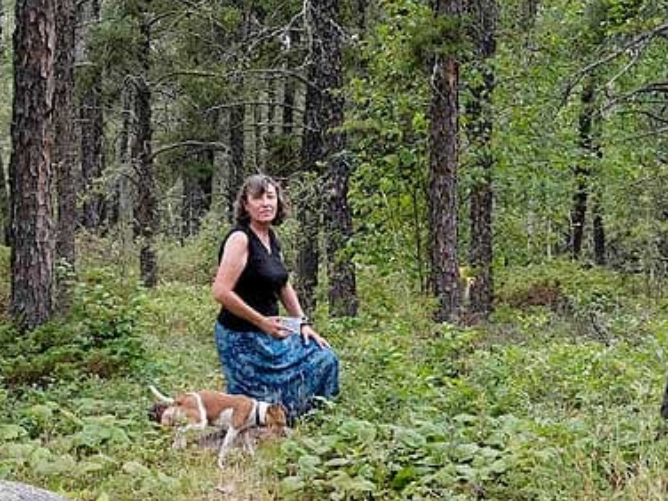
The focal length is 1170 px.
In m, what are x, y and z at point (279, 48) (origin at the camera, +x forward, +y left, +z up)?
(19.55, 0.90, 3.35)

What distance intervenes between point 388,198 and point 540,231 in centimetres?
771

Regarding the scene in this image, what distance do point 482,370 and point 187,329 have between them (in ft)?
22.1

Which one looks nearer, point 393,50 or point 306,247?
point 393,50

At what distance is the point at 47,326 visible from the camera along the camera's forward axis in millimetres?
11298

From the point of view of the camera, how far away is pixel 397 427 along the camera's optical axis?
7078 mm

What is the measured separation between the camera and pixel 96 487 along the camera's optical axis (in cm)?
641

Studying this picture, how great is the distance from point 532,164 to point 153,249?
9.10 m

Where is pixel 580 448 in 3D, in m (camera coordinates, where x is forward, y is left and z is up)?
(5.99, -1.27, -1.02)

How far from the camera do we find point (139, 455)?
709 centimetres

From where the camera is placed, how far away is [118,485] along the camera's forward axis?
20.6ft

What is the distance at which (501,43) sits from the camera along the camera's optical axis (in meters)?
16.4

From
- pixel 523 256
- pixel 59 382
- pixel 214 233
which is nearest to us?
pixel 59 382

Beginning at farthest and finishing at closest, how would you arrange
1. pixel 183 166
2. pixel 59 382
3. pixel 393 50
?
1. pixel 183 166
2. pixel 393 50
3. pixel 59 382

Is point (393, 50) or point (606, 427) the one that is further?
point (393, 50)

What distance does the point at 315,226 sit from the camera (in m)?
17.5

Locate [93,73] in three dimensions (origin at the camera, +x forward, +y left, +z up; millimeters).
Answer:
(21856, 4462, 3277)

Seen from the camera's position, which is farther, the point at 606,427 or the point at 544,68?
the point at 544,68

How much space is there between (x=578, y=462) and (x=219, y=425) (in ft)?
8.41

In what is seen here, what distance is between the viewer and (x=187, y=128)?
992 inches

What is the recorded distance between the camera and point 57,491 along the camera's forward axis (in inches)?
244

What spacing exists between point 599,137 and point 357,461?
1477 centimetres

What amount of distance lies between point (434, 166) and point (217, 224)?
1501cm
